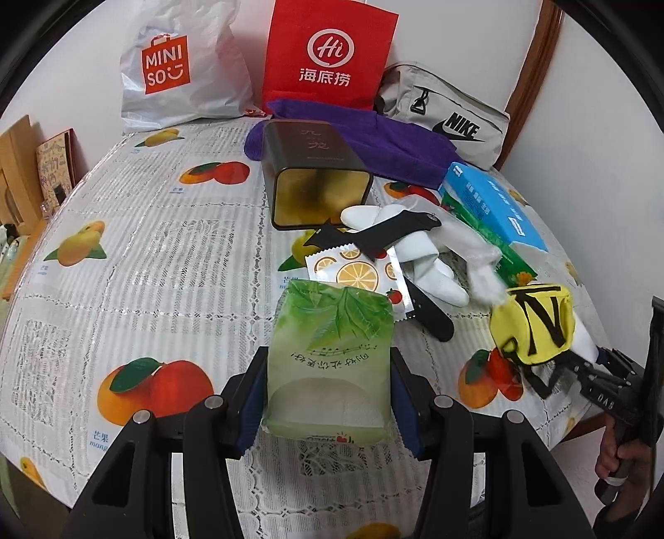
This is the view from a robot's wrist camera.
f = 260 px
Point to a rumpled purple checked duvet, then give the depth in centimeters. I can't see the rumpled purple checked duvet here.
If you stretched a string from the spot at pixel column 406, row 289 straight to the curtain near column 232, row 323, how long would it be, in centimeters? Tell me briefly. This image doesn't seem to have a curtain in it.
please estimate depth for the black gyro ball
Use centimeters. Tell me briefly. No black gyro ball in view, so I can't say.
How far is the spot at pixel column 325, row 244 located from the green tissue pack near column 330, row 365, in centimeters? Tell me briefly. ~10.6 centimeters
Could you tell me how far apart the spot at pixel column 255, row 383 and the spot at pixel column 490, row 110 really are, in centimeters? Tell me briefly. approx 70.1 centimeters
